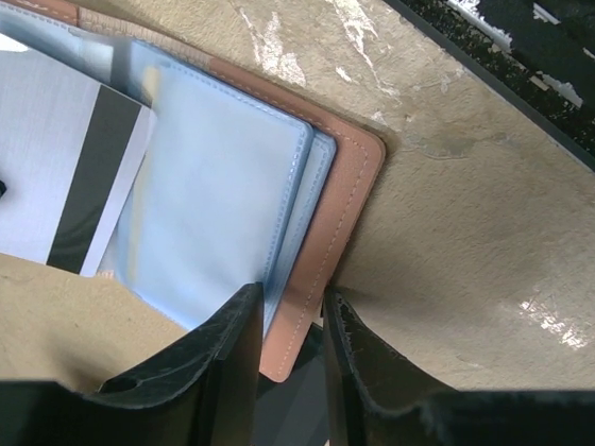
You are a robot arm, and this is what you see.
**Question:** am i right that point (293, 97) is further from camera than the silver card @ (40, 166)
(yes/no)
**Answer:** No

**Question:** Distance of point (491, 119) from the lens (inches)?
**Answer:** 4.3 inches, roughly.

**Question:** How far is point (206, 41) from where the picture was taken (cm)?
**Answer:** Looks like 13.4 centimetres.

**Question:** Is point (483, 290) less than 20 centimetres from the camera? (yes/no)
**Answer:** Yes

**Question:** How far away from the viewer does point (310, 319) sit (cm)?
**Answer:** Somewhere near 15.3 centimetres.

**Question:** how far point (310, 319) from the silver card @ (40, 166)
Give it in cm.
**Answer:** They're about 10.2 centimetres apart.

